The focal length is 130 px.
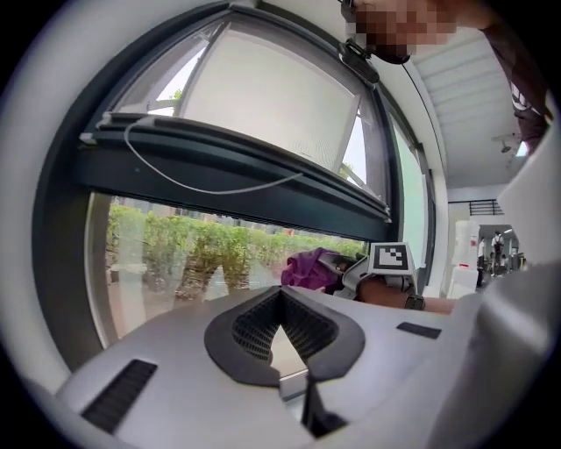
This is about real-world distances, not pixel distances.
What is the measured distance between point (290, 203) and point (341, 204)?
13.1cm

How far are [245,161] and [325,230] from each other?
20.3cm

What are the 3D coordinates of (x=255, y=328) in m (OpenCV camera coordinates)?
(-0.015, 0.068, 0.071)

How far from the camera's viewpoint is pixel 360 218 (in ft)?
1.076

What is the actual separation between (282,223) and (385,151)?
0.544m

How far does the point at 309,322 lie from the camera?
0.226ft

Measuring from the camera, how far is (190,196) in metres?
0.163

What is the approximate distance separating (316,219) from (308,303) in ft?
0.653

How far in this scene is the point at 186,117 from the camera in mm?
348

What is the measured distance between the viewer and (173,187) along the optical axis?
0.496 ft

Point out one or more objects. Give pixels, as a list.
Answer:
- window glass (174,262)

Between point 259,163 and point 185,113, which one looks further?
point 185,113

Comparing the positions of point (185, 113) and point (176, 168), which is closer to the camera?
point (176, 168)

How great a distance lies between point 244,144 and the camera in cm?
17.9

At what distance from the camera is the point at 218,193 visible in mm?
179

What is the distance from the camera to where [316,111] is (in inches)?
19.95

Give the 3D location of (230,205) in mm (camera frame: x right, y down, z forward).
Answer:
(-72, -26, 188)

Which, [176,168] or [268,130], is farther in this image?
[268,130]
